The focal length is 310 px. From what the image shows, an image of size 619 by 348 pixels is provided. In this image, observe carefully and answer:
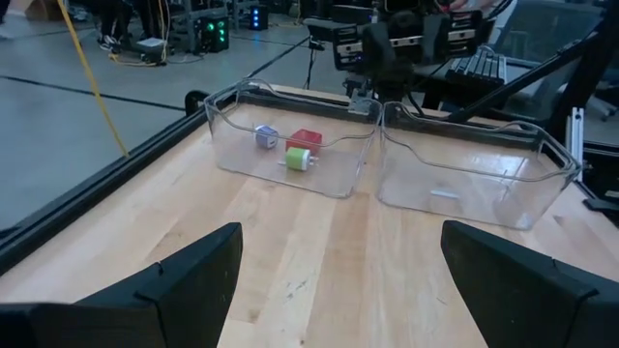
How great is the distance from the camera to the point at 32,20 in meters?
4.850

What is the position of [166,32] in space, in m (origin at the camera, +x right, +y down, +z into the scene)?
(-2.001, -1.994, 4.280)

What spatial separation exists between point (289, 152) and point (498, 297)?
38.5 centimetres

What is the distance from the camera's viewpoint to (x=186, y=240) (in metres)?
0.372

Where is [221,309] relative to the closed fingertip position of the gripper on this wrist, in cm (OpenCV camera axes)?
(-3.6, 1.9, -2.1)

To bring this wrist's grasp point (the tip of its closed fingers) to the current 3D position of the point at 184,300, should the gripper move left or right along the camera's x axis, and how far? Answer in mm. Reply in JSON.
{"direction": "left", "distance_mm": 38}

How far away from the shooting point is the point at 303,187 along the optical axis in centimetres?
47.7

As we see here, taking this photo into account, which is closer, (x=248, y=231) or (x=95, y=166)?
(x=248, y=231)

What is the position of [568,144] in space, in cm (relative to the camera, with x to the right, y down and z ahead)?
(51.2, -6.5, 61.9)

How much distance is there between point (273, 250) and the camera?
0.370 metres

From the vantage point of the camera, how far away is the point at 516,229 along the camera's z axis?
44.2cm

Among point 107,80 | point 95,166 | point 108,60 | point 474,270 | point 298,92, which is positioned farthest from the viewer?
point 108,60

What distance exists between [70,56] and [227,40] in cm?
209.1

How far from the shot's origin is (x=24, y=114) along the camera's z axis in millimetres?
2491

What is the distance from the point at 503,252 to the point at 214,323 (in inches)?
3.04

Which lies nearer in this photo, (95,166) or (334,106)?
(334,106)

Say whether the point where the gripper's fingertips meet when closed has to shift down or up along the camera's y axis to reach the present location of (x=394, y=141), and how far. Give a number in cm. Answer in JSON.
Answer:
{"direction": "up", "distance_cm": 6.6}

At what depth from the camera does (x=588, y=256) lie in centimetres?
40.9

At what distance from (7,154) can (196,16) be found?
330.4 centimetres

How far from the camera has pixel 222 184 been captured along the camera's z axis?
473 mm

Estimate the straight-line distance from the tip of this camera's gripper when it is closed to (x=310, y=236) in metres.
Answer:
0.292

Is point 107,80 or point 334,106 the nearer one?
point 334,106

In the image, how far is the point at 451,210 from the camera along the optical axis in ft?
1.467

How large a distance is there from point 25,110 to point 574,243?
349.9 centimetres

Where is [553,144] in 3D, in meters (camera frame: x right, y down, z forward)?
(0.359, -0.048, 0.461)

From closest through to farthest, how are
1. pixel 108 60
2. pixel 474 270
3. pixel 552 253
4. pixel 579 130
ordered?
1. pixel 474 270
2. pixel 552 253
3. pixel 579 130
4. pixel 108 60

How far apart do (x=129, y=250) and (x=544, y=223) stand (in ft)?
1.842
